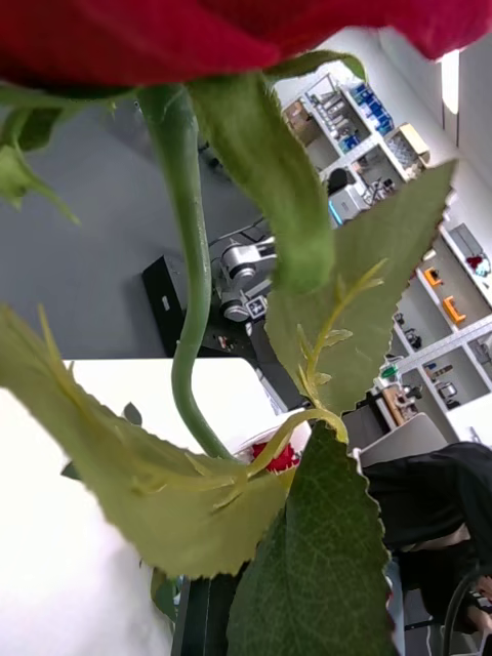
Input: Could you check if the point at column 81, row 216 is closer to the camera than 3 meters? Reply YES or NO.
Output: YES
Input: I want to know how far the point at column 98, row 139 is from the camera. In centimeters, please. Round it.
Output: approximately 279 centimeters
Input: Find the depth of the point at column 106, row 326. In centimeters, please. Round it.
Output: approximately 184 centimeters
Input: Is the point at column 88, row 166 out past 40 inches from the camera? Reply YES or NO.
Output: YES
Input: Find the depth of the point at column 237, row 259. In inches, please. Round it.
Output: approximately 78 inches
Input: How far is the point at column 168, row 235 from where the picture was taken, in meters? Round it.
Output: approximately 2.91 meters
